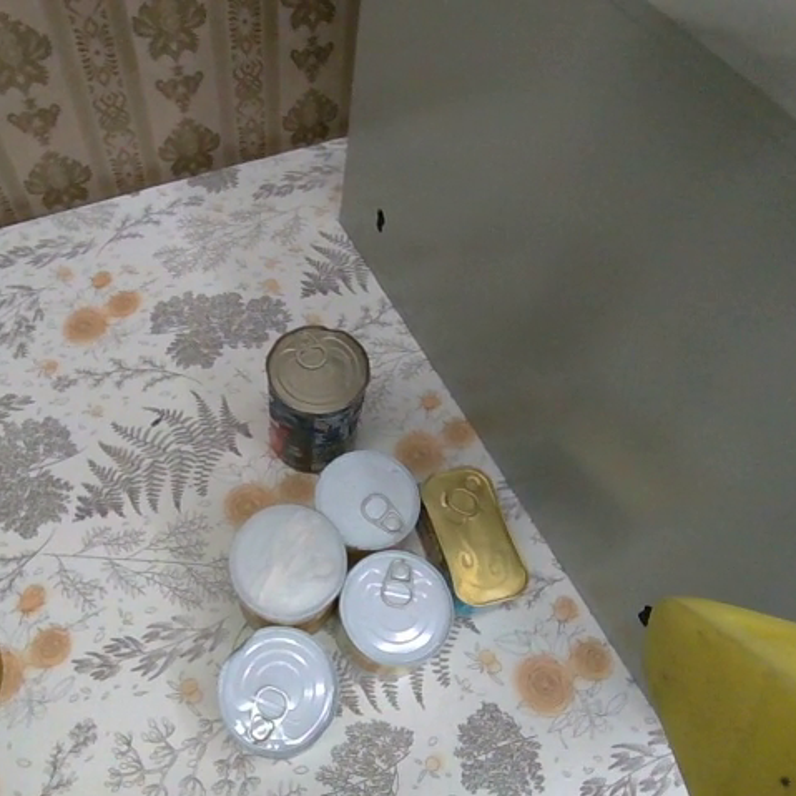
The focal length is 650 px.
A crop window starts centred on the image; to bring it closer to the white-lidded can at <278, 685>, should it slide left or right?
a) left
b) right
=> a
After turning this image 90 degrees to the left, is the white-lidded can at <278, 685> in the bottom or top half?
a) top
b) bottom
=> b
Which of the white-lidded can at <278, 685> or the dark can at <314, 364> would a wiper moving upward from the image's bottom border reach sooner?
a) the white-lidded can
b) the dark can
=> a
